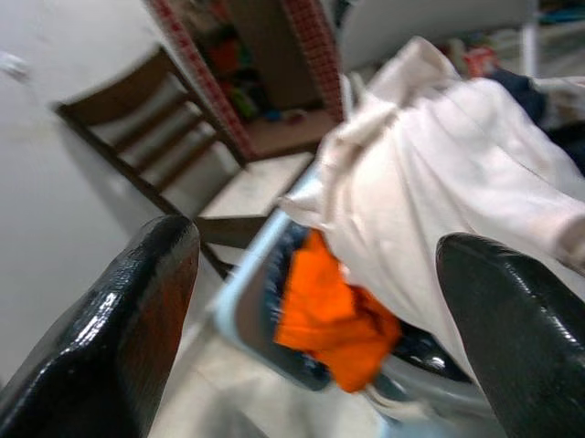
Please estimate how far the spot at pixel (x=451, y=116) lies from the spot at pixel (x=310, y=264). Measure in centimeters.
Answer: 17.3cm.
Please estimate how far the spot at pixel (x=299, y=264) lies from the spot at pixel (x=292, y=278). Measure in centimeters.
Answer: 1.6cm.
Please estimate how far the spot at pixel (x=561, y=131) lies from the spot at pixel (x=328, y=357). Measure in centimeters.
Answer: 26.3cm.
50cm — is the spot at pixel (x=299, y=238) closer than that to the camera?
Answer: Yes.
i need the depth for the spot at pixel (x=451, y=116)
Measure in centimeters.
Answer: 26.2cm.
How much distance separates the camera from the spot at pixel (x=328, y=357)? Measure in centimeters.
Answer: 31.6cm.
